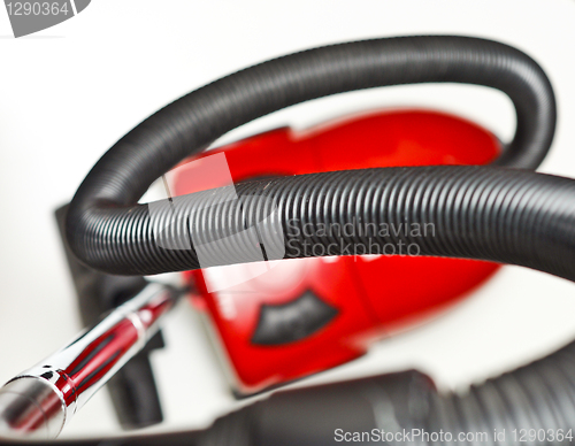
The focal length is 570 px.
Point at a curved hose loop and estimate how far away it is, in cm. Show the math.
Position in the image: (263, 94)
Edge pixels: (70, 208), (526, 56)
Span in pixels = sqrt((526 - 70)^2 + (208 - 56)^2) = 481 px
True span: about 36.0 cm
Distance from the camera = focal length * true span / span in pixels = 570 * 36.0 / 481 = 42.7 cm
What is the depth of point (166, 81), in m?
0.525
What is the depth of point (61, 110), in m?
0.497
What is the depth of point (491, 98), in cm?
59.0
